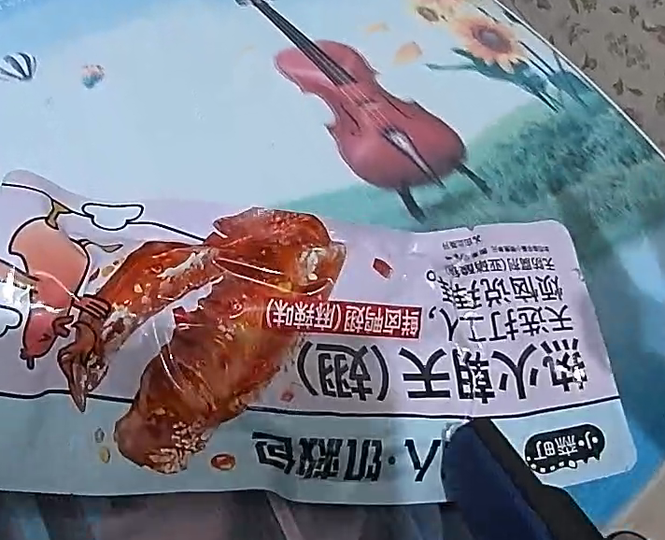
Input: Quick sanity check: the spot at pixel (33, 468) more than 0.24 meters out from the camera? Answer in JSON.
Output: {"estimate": false}
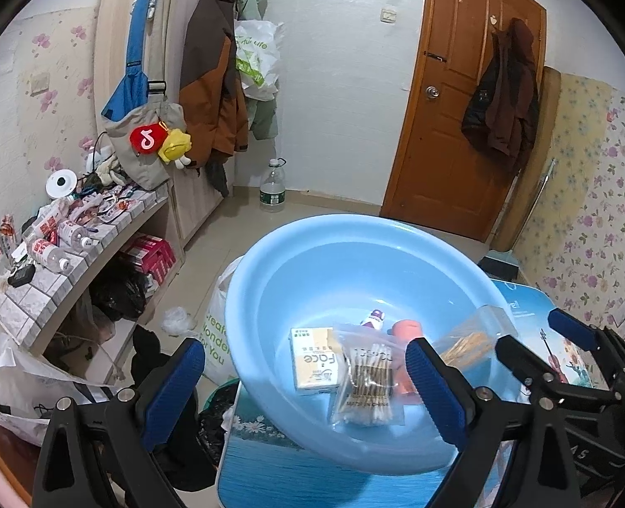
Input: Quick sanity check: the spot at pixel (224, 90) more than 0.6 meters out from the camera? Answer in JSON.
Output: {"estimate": true}
